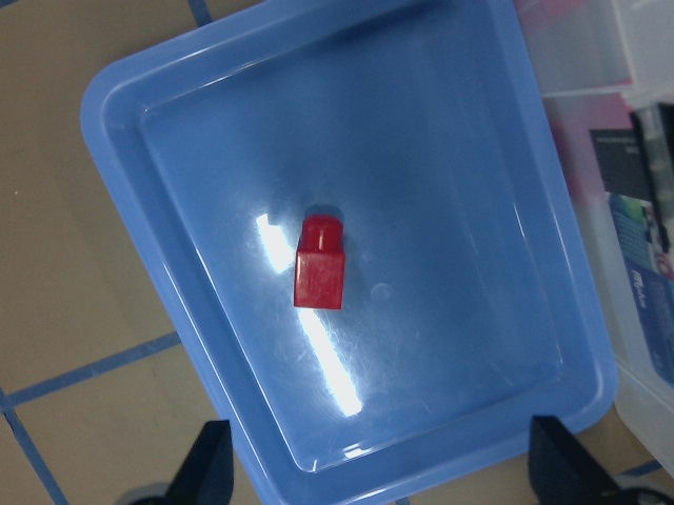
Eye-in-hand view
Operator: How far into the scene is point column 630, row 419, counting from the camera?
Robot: The z-distance from the camera to point column 630, row 419 is 345 millimeters.
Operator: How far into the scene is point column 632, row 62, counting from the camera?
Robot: The z-distance from the camera to point column 632, row 62 is 202 millimeters.
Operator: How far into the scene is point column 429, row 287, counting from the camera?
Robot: The z-distance from the camera to point column 429, row 287 is 336 millimeters.
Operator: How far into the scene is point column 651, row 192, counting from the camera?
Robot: The z-distance from the camera to point column 651, row 192 is 220 millimeters.
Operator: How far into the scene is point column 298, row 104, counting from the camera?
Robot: The z-distance from the camera to point column 298, row 104 is 305 millimeters.
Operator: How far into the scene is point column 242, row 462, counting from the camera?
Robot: The z-distance from the camera to point column 242, row 462 is 326 millimeters.
